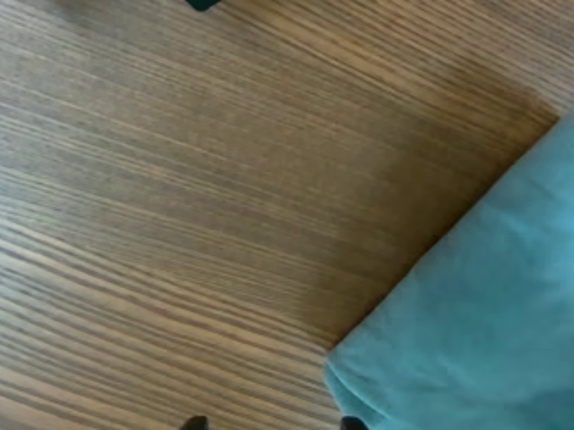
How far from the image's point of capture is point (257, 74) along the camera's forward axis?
0.24 m

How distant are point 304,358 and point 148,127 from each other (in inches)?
5.71

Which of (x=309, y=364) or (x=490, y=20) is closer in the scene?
(x=490, y=20)

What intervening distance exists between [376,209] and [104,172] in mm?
126

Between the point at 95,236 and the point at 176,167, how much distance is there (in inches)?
1.99

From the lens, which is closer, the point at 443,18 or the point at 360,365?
the point at 443,18

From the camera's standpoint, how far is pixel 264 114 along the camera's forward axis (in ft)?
0.82

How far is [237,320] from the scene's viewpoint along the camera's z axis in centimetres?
28.8

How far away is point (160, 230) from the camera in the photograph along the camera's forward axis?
0.26 metres

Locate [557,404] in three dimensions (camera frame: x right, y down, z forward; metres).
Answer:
(0.145, 0.102, 0.301)

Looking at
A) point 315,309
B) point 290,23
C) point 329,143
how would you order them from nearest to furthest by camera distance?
point 290,23, point 329,143, point 315,309

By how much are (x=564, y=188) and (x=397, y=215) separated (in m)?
0.07

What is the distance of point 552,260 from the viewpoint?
0.27m

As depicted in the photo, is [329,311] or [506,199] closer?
[506,199]

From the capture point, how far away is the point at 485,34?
0.25 metres

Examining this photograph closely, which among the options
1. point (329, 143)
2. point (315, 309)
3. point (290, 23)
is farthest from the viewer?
point (315, 309)

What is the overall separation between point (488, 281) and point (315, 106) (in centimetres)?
11.6

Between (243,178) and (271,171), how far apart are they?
0.043ft

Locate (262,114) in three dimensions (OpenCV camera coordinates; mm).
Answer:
(-11, -43, 249)

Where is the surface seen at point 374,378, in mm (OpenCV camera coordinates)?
(45, 85, 291)

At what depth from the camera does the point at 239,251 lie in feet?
0.90

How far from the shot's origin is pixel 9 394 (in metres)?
0.29

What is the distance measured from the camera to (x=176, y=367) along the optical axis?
0.968ft
